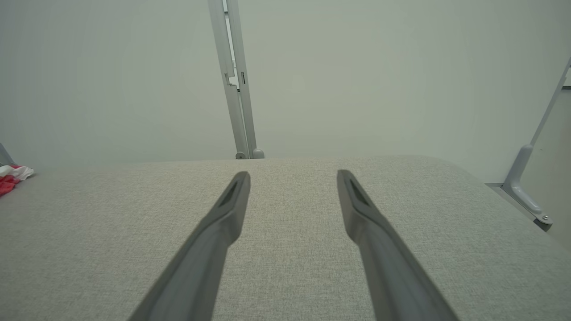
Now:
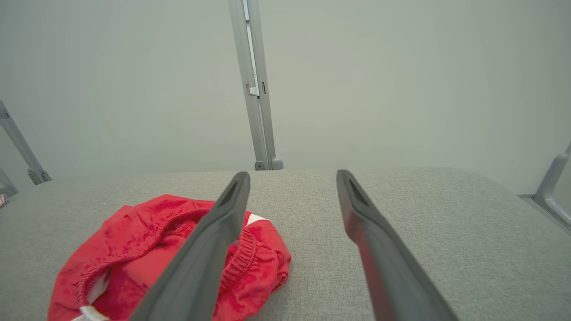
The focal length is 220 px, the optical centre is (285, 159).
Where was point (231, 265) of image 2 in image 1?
hidden
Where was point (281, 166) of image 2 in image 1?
[262, 156]
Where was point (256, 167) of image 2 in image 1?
[237, 157]
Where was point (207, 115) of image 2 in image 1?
[185, 105]
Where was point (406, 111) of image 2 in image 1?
[382, 103]
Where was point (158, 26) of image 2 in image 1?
[133, 13]
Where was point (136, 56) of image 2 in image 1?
[110, 43]
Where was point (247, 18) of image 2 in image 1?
[225, 9]
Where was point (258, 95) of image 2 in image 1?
[237, 88]
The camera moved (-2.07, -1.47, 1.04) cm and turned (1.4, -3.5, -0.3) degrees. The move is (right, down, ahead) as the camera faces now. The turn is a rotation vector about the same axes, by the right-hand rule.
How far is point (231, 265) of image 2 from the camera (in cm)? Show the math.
In image 1: hidden, so can't triangulate
Estimated depth ≈ 18.3 cm
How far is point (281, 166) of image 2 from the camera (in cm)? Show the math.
In image 1: (262, 156)
Lens distortion: small
Without the rotation = (262, 156) rotated by (-1.4, 3.5, 0.3) degrees = (276, 161)
Parallax in x = 276 − 281 = -5 px, too small to triangulate
Estimated depth ≈ 79.6 cm
